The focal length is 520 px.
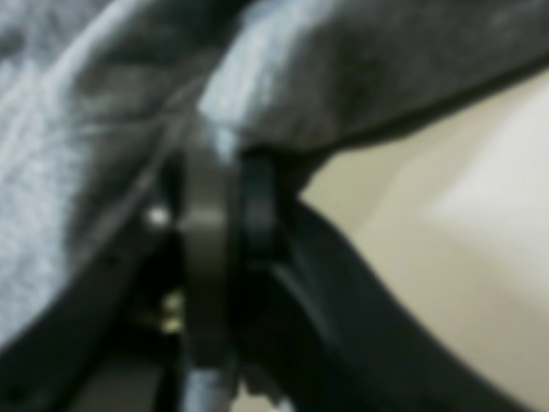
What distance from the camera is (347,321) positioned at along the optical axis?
7.0cm

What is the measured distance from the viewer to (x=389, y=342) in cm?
6.7

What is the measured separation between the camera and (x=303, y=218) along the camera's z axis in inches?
3.63

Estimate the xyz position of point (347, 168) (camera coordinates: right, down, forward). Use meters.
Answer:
(0.015, -0.008, 0.115)

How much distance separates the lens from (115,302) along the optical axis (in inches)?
2.84

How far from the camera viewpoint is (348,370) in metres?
0.063

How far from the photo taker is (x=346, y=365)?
6.3cm

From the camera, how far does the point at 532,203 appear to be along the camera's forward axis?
10.9 cm

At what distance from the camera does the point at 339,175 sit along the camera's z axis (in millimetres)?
115

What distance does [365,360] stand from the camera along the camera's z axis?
0.063 metres
